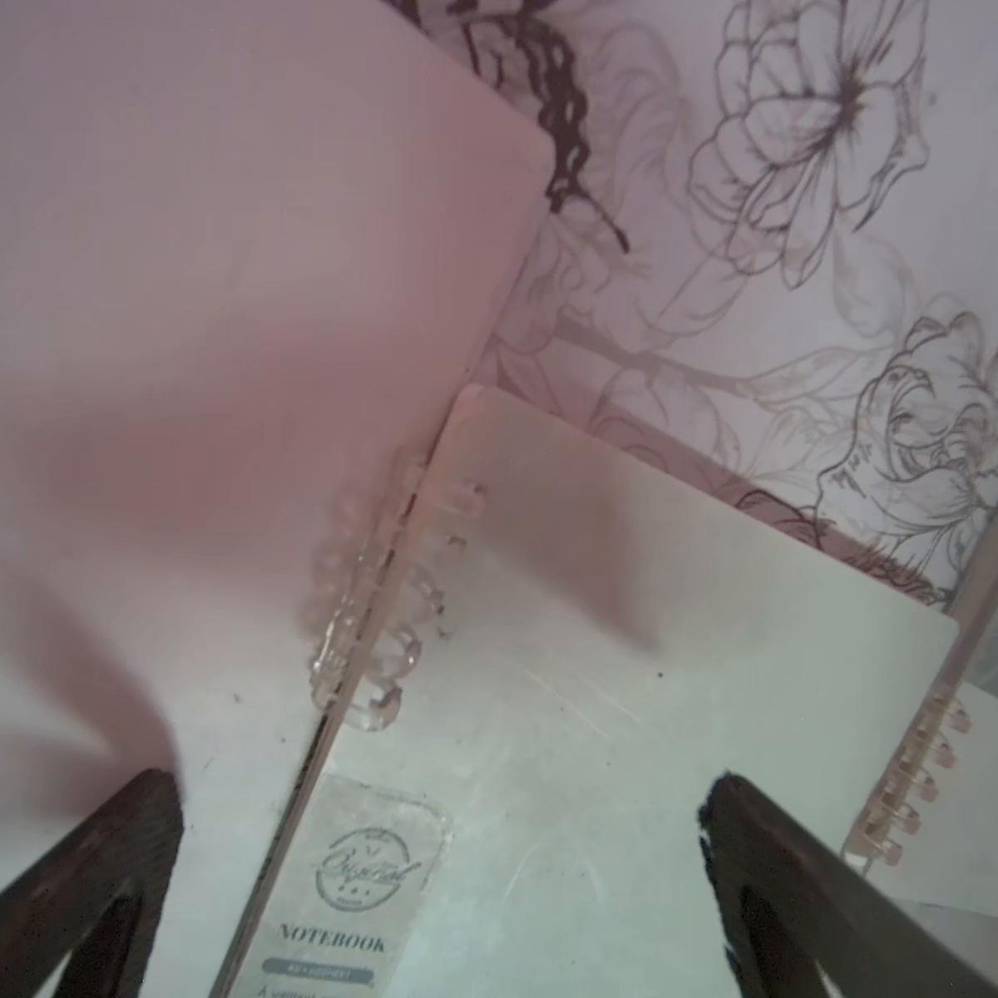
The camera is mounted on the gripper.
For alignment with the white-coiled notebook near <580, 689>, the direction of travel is right.
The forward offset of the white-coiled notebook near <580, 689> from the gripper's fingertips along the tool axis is 3 centimetres.
